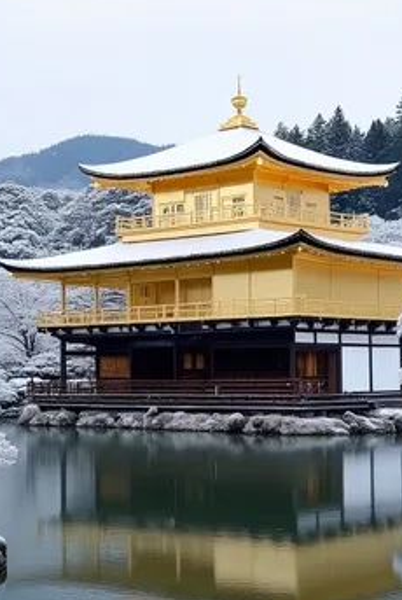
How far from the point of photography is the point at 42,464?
1926 centimetres

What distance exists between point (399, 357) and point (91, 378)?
30.9 feet

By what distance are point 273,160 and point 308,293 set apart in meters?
4.16

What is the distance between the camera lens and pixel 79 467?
1856 centimetres

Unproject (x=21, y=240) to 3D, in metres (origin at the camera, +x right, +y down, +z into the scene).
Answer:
(-7.91, -2.62, 45.94)

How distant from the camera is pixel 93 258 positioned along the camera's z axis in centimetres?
3043

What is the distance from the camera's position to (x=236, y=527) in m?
12.3

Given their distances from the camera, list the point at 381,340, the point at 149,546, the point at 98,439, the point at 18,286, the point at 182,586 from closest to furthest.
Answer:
1. the point at 182,586
2. the point at 149,546
3. the point at 98,439
4. the point at 381,340
5. the point at 18,286

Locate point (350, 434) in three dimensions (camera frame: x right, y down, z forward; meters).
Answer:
(3.33, 3.00, 23.29)

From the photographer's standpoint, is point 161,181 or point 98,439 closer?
point 98,439

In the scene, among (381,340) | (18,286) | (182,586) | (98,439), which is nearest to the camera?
(182,586)

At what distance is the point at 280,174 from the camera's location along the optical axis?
30.0 metres

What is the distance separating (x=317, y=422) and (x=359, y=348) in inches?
190

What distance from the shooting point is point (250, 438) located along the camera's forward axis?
907 inches

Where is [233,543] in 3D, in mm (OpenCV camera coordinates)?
(352, 2644, 11386)

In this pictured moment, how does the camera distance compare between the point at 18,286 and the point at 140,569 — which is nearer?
the point at 140,569

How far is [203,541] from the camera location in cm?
1147

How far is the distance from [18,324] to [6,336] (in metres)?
0.65

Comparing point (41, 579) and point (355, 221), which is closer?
point (41, 579)

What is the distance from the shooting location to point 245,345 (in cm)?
2692

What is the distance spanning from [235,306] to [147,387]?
11.5ft

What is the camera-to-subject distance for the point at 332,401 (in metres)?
25.1

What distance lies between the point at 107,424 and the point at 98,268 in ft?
15.4
